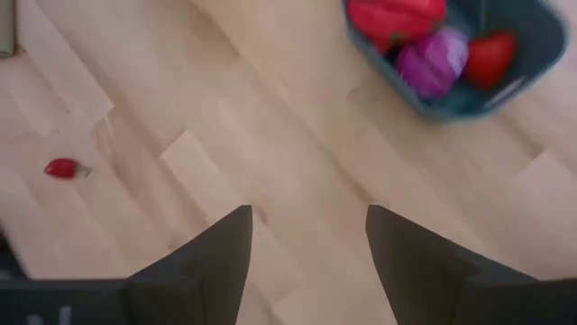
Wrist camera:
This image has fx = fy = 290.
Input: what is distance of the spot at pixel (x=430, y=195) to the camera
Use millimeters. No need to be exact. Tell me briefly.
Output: Looks like 257mm.
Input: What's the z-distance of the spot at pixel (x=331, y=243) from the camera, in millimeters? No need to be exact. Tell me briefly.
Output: Approximately 268mm.
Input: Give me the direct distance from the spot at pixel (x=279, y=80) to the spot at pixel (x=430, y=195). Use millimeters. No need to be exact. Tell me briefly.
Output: It comes to 176mm.
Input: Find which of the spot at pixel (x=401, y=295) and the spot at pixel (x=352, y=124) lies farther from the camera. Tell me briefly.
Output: The spot at pixel (x=352, y=124).
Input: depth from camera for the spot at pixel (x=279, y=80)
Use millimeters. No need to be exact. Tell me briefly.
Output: The camera is 289mm from the spot at pixel (x=279, y=80).
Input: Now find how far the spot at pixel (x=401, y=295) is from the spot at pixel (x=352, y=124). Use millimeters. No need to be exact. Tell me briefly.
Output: Looks like 208mm.
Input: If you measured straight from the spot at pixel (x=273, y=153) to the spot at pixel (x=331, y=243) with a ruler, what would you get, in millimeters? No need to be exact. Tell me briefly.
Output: About 99mm apart.
